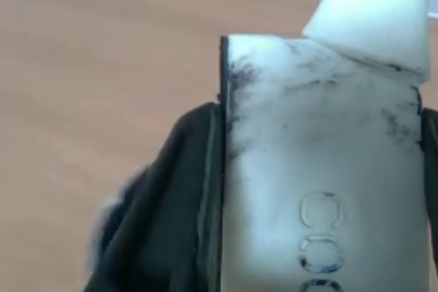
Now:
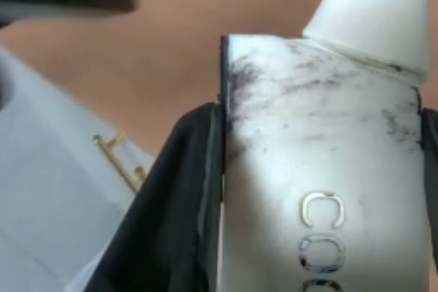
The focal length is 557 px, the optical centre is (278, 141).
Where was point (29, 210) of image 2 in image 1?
out of view
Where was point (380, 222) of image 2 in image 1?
moved
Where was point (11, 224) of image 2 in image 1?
out of view
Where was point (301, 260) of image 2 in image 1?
moved
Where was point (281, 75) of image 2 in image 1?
moved
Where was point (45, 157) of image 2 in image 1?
out of view
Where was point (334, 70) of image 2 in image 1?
moved
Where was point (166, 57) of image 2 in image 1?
out of view
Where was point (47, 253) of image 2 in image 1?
out of view
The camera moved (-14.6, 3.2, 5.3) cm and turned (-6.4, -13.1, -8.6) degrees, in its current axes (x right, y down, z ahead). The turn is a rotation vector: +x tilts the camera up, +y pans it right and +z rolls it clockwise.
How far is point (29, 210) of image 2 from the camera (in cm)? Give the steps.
Match in image 1: out of view, so can't triangulate
Estimated depth ≈ 116.7 cm
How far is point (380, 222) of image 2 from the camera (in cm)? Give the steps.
Match in image 1: it moved, so can't triangulate
Estimated depth ≈ 13.5 cm
